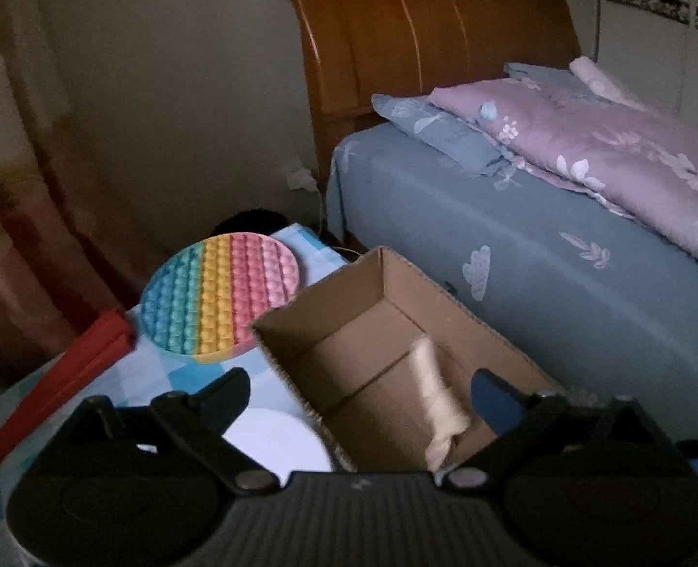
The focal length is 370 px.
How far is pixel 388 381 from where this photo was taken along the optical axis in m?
0.291

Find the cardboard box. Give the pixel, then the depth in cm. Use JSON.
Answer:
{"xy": [482, 344], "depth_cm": 24.8}

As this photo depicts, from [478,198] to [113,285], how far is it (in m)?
0.751

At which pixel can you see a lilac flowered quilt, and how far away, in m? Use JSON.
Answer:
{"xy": [623, 149], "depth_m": 0.587}

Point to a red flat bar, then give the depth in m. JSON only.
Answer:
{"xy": [58, 383], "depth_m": 0.291}

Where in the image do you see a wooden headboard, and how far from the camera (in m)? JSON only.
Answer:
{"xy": [414, 42], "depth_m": 0.944}

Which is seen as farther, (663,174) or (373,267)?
(663,174)

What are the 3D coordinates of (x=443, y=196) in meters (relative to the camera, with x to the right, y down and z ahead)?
(0.193, -0.179, 0.714)

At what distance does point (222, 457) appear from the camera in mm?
65

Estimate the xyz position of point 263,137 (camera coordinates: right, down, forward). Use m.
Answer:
(-0.264, -0.445, 1.022)

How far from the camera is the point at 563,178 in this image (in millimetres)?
677

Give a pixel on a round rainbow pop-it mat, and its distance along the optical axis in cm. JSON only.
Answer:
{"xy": [219, 295], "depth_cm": 37.6}

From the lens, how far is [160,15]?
0.643 m

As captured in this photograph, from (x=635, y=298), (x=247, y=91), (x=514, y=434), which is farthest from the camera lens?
(x=247, y=91)

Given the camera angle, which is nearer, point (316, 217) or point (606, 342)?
point (606, 342)

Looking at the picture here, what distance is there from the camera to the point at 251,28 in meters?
0.798

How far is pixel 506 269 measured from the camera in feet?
2.083

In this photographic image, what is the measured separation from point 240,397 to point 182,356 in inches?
9.30

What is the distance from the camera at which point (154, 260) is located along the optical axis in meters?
0.883

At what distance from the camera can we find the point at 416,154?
2.797 feet

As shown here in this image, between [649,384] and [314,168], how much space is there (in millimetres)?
1126

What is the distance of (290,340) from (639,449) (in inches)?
10.50

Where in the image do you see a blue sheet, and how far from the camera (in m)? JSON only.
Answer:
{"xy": [536, 252], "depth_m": 0.568}
